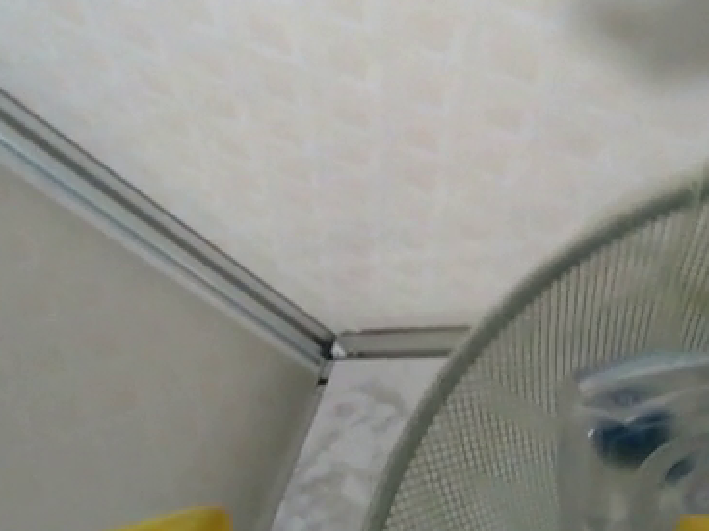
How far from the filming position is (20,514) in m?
0.650

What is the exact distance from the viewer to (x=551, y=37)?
36.7 centimetres

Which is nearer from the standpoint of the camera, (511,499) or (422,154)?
(511,499)

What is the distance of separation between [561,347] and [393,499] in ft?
0.267

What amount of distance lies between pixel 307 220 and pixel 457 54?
0.264 m

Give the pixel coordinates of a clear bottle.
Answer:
(700, 464)

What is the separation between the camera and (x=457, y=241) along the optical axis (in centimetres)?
57.8

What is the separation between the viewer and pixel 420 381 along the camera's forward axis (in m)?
0.691

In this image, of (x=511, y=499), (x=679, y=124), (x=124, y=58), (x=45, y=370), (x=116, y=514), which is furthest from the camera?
(x=116, y=514)

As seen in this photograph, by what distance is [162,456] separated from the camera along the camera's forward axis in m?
0.740

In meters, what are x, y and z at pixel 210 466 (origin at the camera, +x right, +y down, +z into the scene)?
(-0.139, 0.199, 0.773)

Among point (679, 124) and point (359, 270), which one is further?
point (359, 270)

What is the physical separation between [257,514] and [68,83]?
0.461m

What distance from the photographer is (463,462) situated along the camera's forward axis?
0.271 metres

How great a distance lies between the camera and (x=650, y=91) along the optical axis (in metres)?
0.373

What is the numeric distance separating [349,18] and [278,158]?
177mm

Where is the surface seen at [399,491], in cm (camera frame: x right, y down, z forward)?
(1.6, 7.7, 25.9)

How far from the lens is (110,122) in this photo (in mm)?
614
